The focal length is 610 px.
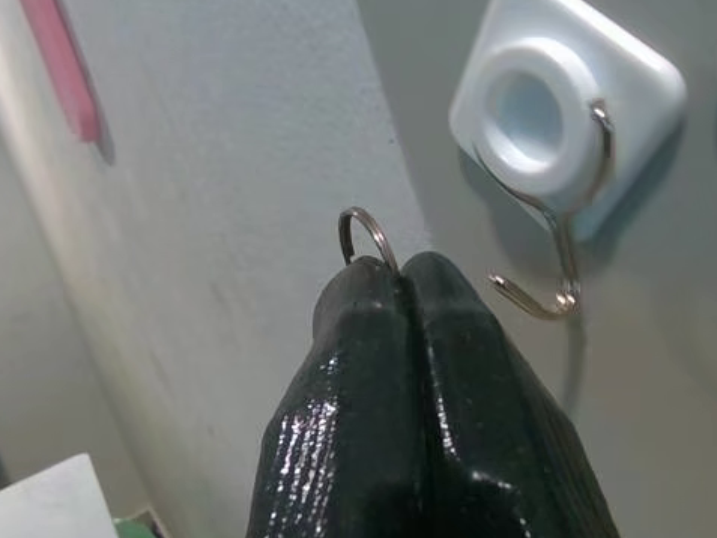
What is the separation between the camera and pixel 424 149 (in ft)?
0.50

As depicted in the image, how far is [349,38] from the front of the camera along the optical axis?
16.5 centimetres

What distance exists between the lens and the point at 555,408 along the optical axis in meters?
0.07

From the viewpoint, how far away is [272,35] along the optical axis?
0.20m

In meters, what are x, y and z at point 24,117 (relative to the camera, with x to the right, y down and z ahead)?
(-0.459, -0.208, 0.827)

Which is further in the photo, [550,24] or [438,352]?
[550,24]

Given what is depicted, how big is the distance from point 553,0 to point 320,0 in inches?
3.49

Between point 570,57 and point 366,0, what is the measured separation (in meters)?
0.07

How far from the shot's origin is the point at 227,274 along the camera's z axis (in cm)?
35.7

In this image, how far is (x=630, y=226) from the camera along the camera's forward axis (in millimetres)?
106

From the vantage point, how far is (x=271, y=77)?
0.21 meters

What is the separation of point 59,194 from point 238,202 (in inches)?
25.65

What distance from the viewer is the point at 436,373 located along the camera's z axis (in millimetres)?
68

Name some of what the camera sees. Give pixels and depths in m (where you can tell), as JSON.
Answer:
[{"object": "thin wire ring", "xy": [366, 232]}, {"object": "hook", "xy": [565, 296], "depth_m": 0.123}]

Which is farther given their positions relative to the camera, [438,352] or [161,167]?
[161,167]

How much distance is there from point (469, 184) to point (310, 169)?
8.7cm

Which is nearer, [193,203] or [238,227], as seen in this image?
[238,227]

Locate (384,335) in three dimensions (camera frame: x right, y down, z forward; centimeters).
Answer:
(0.3, 0.8, 7.2)
